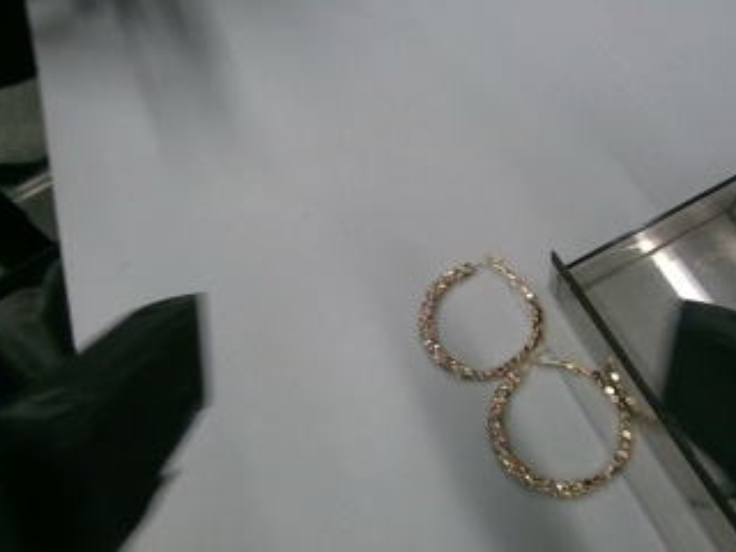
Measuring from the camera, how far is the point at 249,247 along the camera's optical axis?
22.2 cm

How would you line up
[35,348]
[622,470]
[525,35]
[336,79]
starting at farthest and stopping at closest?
1. [35,348]
2. [336,79]
3. [525,35]
4. [622,470]

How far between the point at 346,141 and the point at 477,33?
0.267 ft

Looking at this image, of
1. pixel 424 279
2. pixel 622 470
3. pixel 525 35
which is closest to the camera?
pixel 622 470

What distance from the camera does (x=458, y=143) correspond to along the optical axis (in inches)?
8.37

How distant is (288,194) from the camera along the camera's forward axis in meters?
0.227

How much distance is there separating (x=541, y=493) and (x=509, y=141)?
134mm

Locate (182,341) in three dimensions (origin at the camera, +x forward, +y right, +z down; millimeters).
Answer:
(76, -28, 10)

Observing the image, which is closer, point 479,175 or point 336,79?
point 479,175

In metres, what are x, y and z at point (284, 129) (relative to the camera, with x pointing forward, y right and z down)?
(0.243, -0.040, -0.071)

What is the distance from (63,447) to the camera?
0.179 feet

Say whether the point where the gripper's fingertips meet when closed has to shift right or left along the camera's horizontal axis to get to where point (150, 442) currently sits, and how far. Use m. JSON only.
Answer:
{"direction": "left", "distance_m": 0.041}

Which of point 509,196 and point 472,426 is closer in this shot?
point 472,426

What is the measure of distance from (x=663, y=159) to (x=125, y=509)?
0.659 feet

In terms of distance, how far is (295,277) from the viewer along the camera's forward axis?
0.209 metres

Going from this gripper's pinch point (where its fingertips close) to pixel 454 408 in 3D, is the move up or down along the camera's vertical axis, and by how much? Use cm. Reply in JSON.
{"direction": "down", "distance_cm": 3.9}

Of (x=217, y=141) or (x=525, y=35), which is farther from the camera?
(x=217, y=141)

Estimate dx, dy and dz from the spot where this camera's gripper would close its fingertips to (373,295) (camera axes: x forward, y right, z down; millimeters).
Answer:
(84, -9, 1)

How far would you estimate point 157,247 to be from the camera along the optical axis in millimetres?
236

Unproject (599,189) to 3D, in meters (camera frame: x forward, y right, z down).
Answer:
(0.188, 0.088, -0.033)

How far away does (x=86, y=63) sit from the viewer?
0.308m

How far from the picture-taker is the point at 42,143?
141.7 cm

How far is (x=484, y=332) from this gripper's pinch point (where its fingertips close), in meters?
0.074

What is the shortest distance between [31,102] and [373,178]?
1715mm

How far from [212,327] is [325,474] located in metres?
0.078

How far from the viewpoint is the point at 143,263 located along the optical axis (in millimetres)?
234

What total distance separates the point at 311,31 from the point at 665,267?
0.208m
